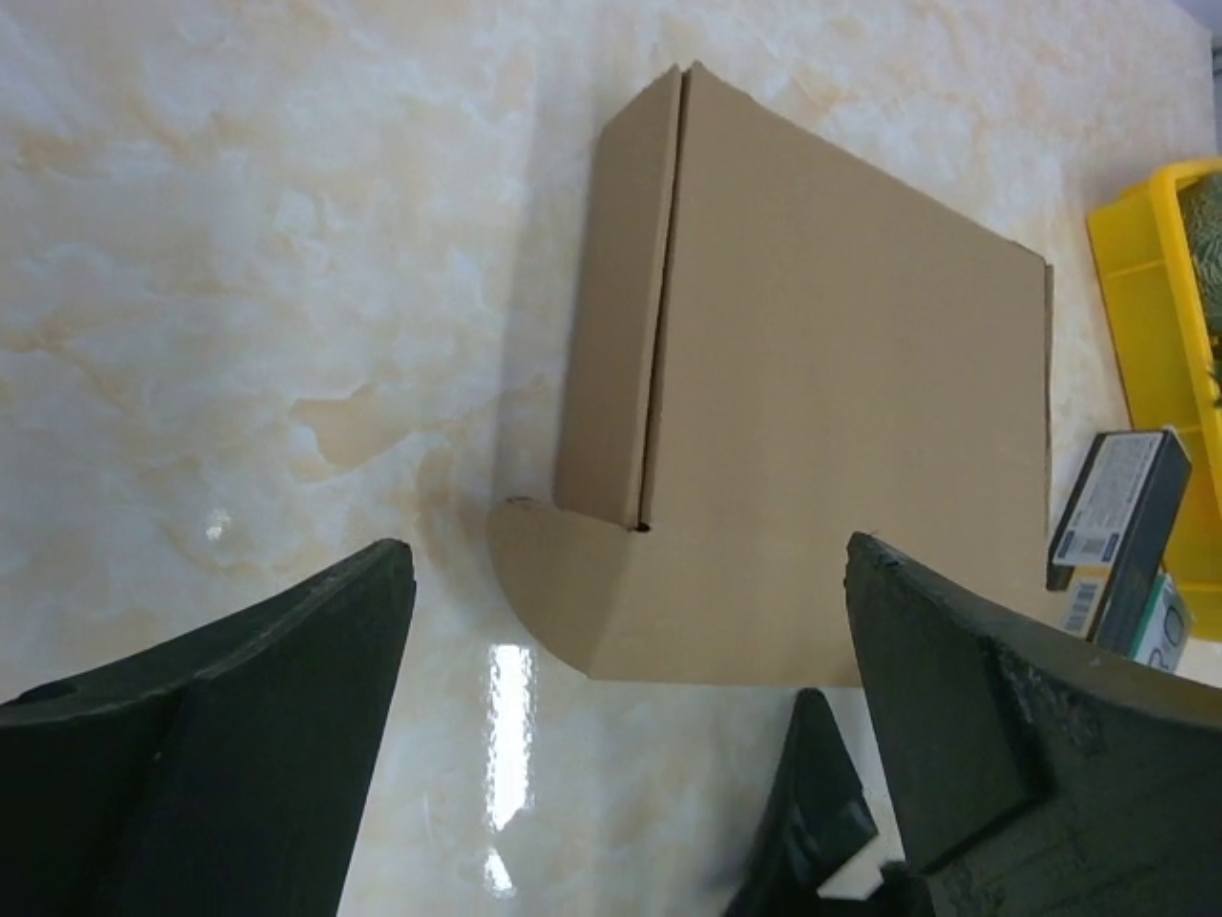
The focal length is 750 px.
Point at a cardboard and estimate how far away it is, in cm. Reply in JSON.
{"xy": [808, 363], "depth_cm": 30.8}
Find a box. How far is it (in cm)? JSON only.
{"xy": [1117, 520], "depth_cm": 48.6}
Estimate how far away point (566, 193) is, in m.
0.33
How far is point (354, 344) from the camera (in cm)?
27.6
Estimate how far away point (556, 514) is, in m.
0.26
